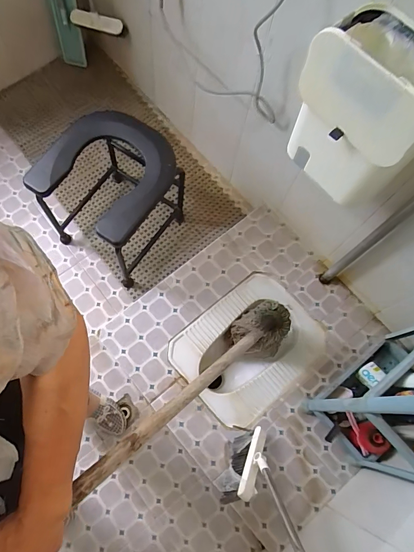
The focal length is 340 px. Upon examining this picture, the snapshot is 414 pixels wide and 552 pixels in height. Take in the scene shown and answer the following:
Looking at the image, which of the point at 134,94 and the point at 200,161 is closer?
the point at 200,161

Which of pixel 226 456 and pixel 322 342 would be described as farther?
pixel 322 342

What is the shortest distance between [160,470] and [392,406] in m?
0.750

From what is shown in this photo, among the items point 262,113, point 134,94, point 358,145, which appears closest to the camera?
point 358,145

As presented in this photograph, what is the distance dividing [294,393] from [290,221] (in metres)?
0.628

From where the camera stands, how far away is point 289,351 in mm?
1219

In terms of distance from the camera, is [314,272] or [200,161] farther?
[200,161]

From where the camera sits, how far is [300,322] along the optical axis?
4.127 feet

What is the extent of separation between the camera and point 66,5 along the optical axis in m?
1.514

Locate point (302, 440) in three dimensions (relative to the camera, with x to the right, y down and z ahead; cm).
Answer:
(30.3, 53.8, 109.1)

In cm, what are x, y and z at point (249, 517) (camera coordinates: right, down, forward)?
(12.6, 73.0, 97.2)

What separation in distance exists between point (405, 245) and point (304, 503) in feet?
2.660

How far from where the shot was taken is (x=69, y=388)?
1.072 feet

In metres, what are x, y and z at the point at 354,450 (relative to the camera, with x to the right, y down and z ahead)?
(0.450, 0.545, 1.052)

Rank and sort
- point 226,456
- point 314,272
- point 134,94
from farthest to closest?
point 134,94, point 314,272, point 226,456

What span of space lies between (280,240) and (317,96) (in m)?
0.643

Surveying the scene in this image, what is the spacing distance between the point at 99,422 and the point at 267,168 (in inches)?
41.84

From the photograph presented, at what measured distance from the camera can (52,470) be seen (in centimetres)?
33.8

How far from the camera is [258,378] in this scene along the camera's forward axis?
1.166 meters

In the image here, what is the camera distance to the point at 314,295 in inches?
51.10

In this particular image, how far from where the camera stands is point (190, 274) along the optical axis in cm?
125.5

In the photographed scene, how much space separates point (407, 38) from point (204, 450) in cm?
110.6

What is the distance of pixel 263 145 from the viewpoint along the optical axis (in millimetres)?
1252
